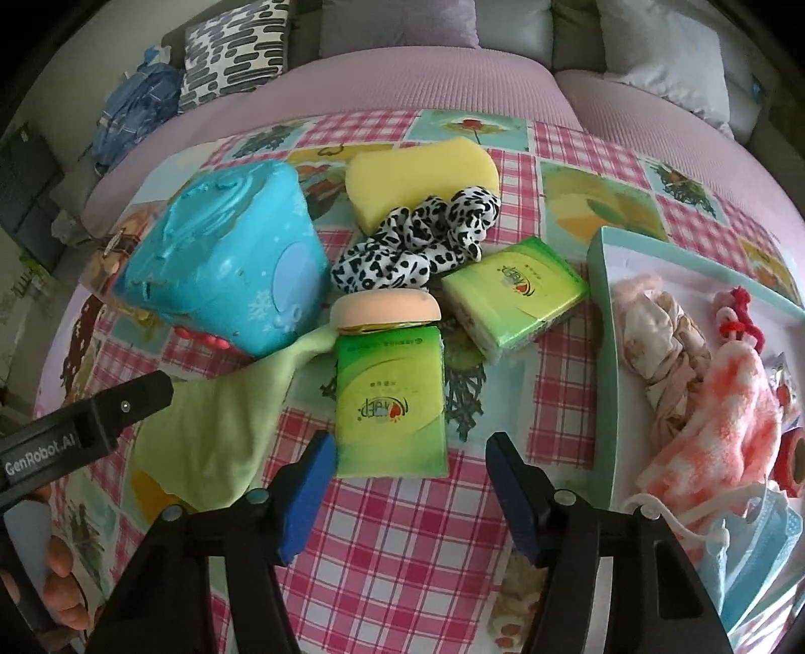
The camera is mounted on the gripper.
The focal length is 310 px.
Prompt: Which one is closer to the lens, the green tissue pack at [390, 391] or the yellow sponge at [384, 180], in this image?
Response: the green tissue pack

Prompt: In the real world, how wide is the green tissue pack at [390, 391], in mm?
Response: 44 mm

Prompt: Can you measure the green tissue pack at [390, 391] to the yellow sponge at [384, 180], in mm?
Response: 131 mm

